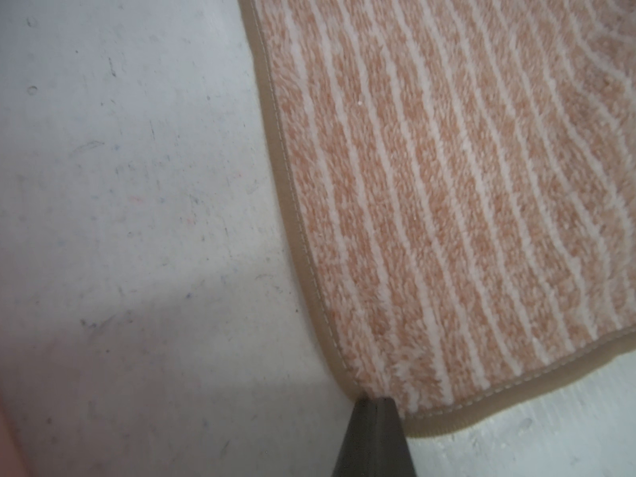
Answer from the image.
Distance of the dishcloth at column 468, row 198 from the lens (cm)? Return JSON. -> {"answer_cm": 10.3}
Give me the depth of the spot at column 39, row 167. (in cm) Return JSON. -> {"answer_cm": 11.6}
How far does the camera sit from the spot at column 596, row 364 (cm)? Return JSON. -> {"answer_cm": 9.4}
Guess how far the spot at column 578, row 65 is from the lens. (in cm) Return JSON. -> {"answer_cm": 11.5}
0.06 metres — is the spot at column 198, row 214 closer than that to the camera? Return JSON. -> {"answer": false}
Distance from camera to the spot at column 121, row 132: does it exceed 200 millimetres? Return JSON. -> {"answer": false}
